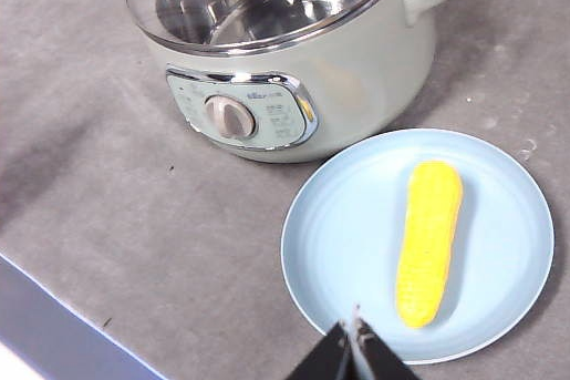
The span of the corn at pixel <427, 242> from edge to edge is 3.5 cm.
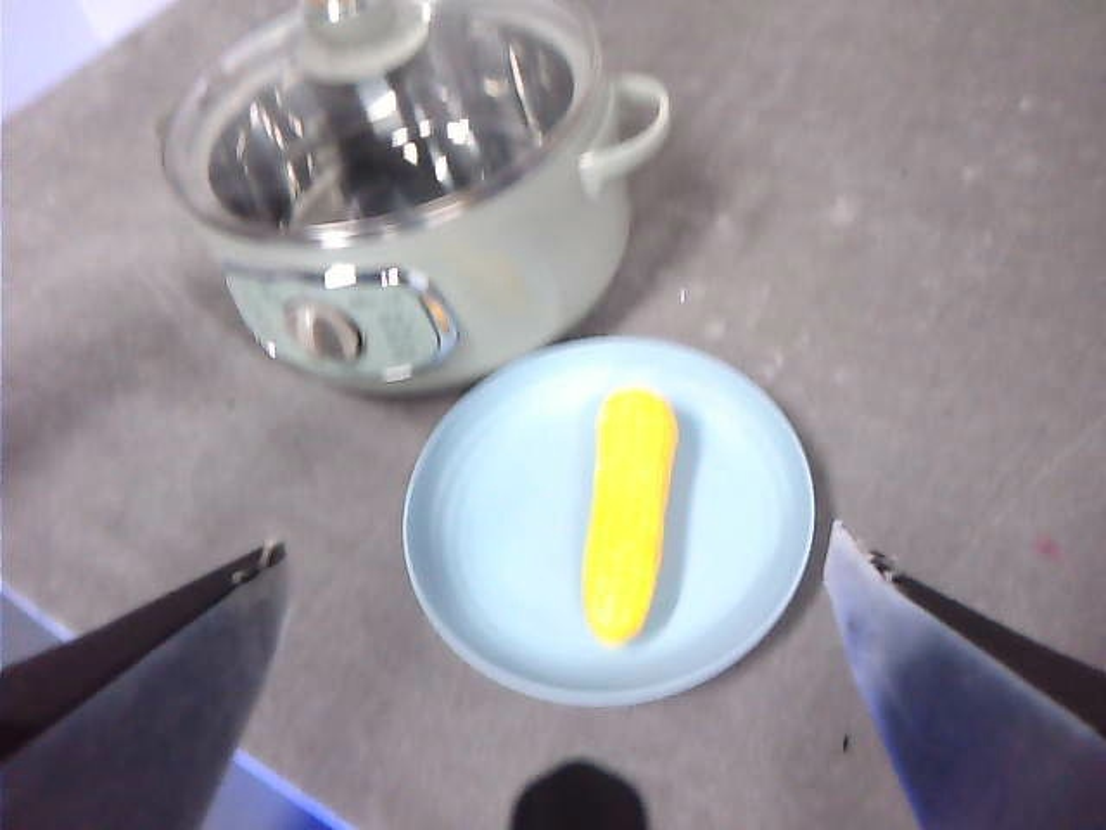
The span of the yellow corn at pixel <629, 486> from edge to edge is 3.5 cm.
